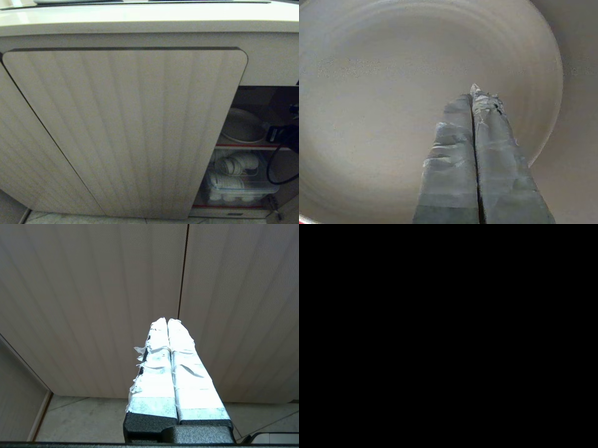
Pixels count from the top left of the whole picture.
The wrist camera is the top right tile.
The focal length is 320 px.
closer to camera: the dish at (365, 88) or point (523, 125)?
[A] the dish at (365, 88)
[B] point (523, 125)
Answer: [B] point (523, 125)
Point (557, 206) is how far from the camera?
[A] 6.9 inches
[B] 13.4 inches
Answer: [A] 6.9 inches
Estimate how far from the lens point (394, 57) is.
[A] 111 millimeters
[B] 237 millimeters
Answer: [B] 237 millimeters
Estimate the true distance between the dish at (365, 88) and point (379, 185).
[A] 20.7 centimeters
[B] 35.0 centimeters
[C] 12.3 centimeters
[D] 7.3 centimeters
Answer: [D] 7.3 centimeters
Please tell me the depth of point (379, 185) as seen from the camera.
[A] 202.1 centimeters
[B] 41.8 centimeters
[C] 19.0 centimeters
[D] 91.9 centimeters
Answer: [C] 19.0 centimeters
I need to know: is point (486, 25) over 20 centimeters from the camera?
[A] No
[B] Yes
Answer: [B] Yes
